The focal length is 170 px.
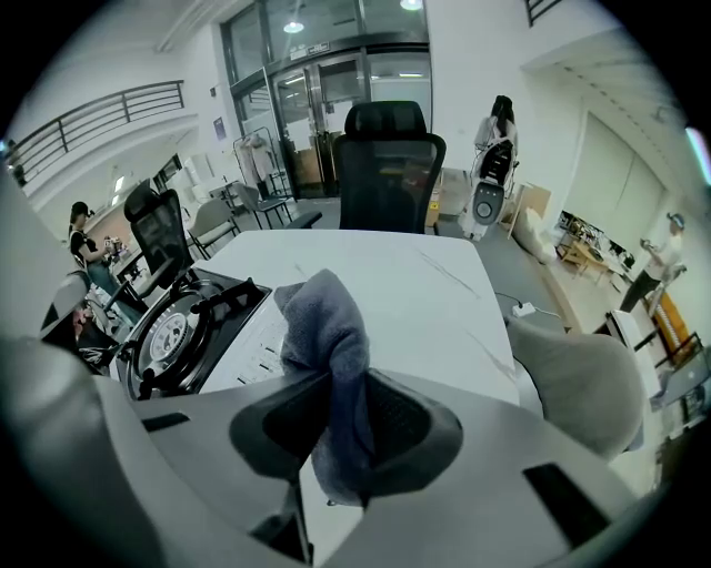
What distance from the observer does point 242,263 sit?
0.374 metres

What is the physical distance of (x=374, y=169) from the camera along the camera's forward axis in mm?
675

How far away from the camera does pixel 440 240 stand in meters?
0.351

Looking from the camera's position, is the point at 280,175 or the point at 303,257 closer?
the point at 303,257

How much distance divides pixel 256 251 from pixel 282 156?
10.844 feet

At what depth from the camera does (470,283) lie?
25.8 centimetres

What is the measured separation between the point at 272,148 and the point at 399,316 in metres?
3.666

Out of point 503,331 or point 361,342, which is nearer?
point 361,342

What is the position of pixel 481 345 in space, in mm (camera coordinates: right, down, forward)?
(173, 77, 183)

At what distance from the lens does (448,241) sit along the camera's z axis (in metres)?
0.346

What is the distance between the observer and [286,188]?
2978mm

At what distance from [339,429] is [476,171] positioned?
86.16 inches

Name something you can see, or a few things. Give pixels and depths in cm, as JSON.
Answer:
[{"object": "bunched dark blue-grey cloth", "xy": [323, 332], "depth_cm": 10.4}]

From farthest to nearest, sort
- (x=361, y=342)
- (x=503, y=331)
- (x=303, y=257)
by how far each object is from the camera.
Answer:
(x=303, y=257) → (x=503, y=331) → (x=361, y=342)

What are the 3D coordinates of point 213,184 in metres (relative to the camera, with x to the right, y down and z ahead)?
(-3.163, -2.380, 2.844)

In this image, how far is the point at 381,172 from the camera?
676 mm

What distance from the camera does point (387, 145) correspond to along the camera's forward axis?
23.50 inches

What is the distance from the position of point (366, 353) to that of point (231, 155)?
4280mm
